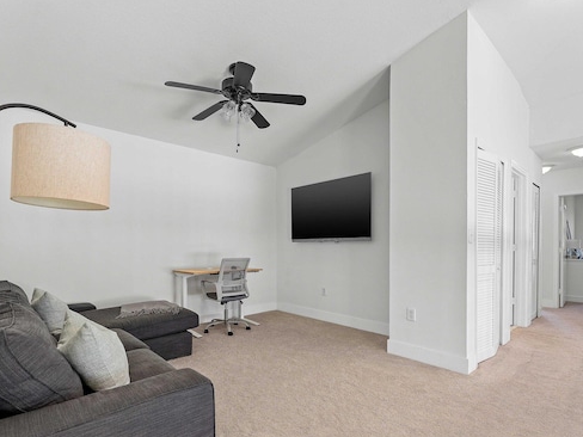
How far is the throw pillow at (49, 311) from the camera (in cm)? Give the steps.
Edges: (33, 288), (62, 328)
Physical span: about 35.8 cm
Apparent span = sqrt((62 - 33)^2 + (328 - 288)^2) = 49 px
Focal length: about 330 px
Depth = focal length * physical span / apparent span = 330 * 35.8 / 49 = 241.1 cm
